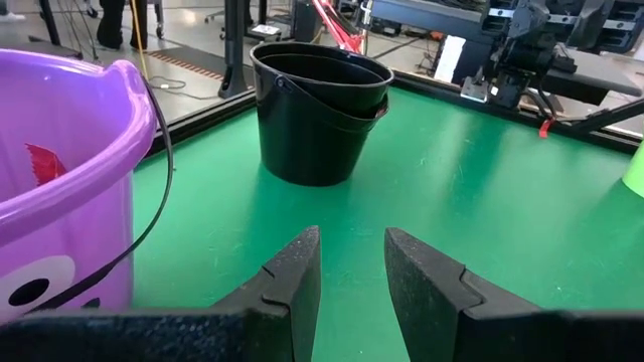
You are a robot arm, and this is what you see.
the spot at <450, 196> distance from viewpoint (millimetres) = 371
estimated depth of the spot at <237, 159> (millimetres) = 371
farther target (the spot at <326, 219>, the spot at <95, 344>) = spot at <326, 219>
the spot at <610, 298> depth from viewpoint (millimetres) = 275
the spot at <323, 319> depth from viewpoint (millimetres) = 221
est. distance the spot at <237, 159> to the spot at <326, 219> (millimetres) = 134
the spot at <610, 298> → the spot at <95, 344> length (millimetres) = 368
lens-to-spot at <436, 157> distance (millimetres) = 449
